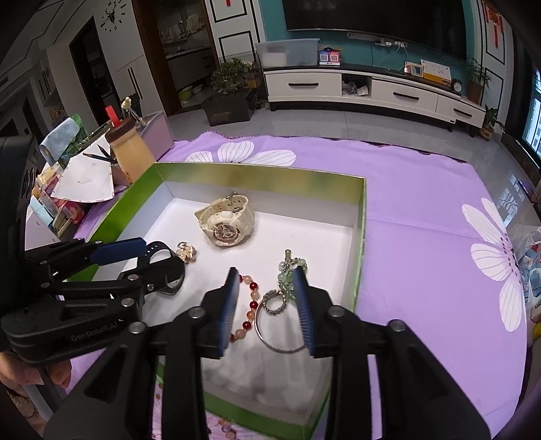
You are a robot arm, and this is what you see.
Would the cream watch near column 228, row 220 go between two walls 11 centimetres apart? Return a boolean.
true
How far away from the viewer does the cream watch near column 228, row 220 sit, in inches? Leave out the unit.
8.2
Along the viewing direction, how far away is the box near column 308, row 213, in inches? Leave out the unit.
9.1
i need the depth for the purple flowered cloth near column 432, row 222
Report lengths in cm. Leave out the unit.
20.9
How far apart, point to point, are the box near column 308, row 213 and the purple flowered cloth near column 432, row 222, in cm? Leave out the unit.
17.2
